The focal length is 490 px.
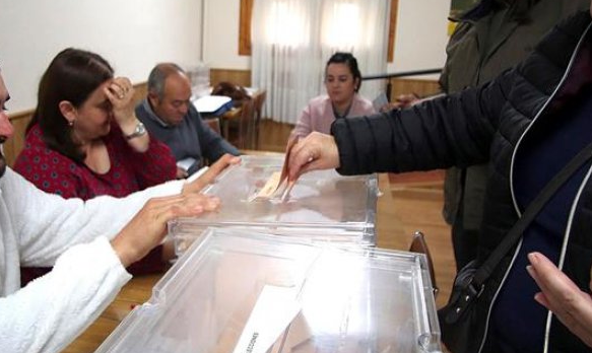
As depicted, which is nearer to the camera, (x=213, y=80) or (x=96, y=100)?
(x=96, y=100)

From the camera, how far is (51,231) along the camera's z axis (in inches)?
53.3

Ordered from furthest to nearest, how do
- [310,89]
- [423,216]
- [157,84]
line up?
1. [310,89]
2. [423,216]
3. [157,84]

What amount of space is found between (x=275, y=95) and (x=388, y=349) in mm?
4811

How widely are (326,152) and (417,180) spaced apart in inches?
145

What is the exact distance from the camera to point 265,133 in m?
5.64

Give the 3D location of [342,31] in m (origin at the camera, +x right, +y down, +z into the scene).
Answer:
(0.49, -1.54, 5.14)

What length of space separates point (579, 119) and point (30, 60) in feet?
8.98

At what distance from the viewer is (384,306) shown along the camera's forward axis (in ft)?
2.93

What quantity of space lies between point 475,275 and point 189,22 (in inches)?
185

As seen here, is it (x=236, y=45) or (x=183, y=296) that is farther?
(x=236, y=45)

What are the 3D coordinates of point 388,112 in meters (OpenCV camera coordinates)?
(0.22, -0.16, 1.18)

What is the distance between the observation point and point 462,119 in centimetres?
111

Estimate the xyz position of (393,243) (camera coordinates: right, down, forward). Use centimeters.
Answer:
(29, 20, 147)

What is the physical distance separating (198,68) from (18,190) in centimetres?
383

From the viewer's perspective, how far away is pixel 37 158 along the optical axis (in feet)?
5.31

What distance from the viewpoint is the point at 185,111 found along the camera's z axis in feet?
8.15

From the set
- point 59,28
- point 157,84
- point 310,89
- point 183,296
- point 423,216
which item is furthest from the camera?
point 310,89

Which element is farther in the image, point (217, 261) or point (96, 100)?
point (96, 100)

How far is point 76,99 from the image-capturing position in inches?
68.2

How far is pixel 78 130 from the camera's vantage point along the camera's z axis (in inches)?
70.0

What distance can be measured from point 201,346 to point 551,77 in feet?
2.42

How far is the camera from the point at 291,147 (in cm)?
120
